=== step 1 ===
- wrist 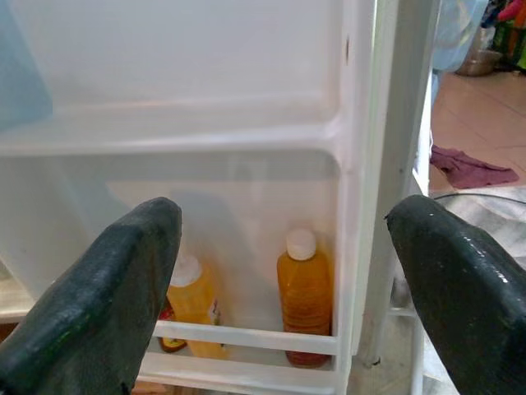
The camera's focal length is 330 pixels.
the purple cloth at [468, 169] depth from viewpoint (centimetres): 121
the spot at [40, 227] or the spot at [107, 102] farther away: spot at [40, 227]
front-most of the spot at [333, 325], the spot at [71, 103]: spot at [71, 103]
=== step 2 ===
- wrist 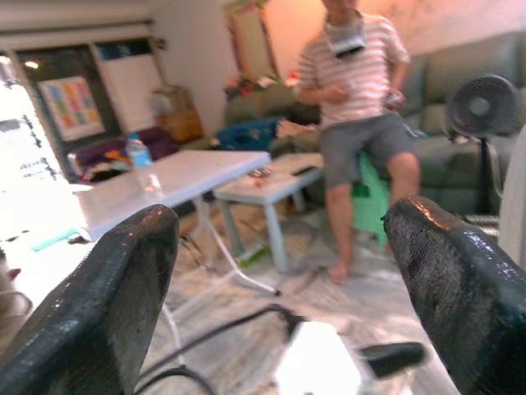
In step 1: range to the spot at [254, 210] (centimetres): 34
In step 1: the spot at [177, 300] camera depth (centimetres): 36
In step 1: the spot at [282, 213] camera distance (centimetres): 34
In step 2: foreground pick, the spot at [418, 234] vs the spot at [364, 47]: spot at [418, 234]
